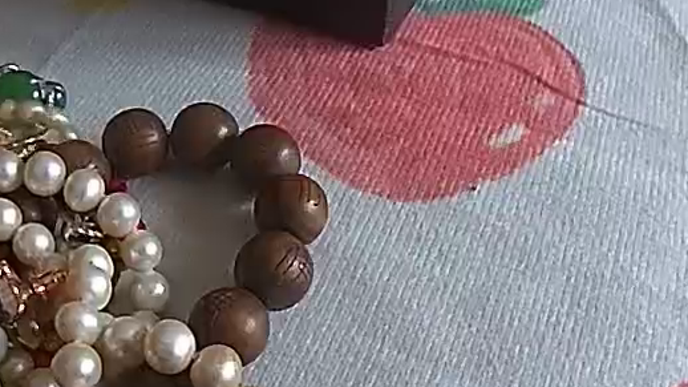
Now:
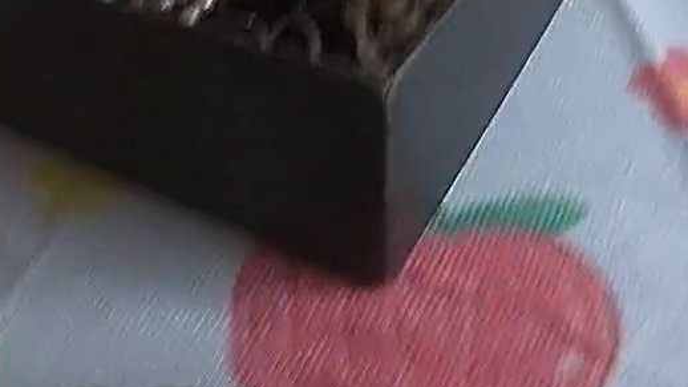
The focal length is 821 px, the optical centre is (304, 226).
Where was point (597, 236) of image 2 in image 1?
[557, 19]
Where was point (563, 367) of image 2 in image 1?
[540, 103]
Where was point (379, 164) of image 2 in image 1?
out of view
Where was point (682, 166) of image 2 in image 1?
out of view
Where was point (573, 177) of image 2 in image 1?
out of view
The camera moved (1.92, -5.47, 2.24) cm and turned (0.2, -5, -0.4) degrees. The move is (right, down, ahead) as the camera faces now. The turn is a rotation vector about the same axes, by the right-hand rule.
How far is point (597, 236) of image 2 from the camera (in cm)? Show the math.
Match in image 1: (557, 19)
Lens distortion: too large to triangulate
Estimated depth ≈ 17.3 cm
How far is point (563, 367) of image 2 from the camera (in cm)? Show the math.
Match in image 1: (540, 103)
Lens distortion: too large to triangulate
Estimated depth ≈ 15.3 cm
